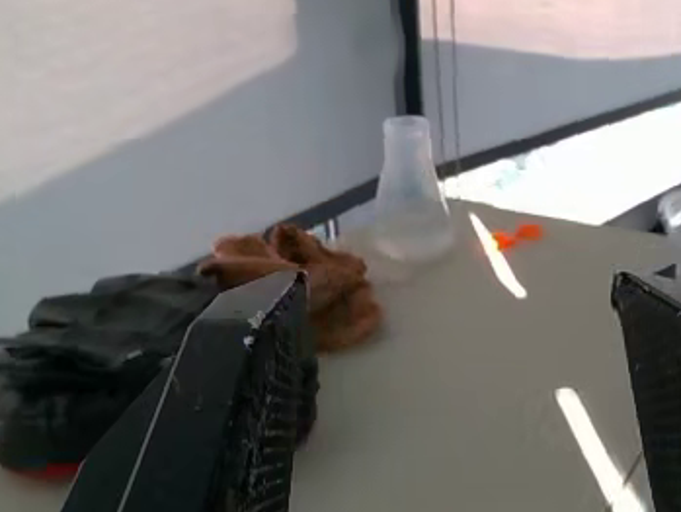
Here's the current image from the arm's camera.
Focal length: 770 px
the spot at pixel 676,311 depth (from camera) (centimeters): 8.1
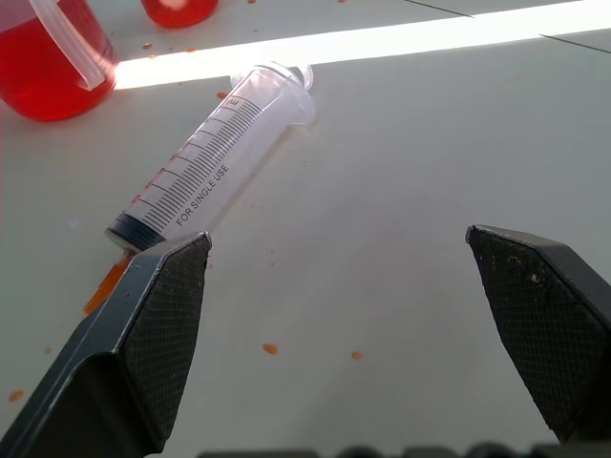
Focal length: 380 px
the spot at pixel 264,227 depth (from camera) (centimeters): 20.3
